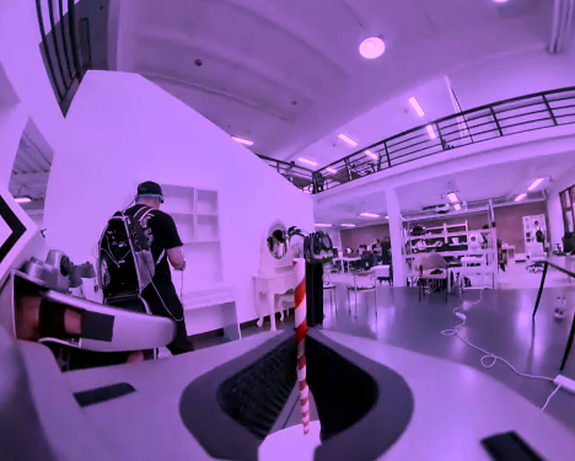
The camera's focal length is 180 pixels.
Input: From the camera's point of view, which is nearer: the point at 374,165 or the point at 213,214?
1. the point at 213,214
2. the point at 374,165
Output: 1. the point at 213,214
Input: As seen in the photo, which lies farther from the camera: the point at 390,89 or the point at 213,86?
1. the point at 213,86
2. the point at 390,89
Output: 1. the point at 213,86
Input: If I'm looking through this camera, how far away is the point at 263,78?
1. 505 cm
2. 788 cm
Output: 1. 505 cm
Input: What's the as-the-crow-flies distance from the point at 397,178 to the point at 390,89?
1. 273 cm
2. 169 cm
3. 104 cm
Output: 1. 273 cm
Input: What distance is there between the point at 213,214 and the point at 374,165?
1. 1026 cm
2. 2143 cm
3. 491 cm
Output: 3. 491 cm
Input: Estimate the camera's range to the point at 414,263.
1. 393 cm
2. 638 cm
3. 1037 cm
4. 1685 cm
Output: 1. 393 cm
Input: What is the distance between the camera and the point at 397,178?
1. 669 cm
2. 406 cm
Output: 2. 406 cm
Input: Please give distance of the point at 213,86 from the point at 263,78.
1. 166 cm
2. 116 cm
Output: 1. 166 cm
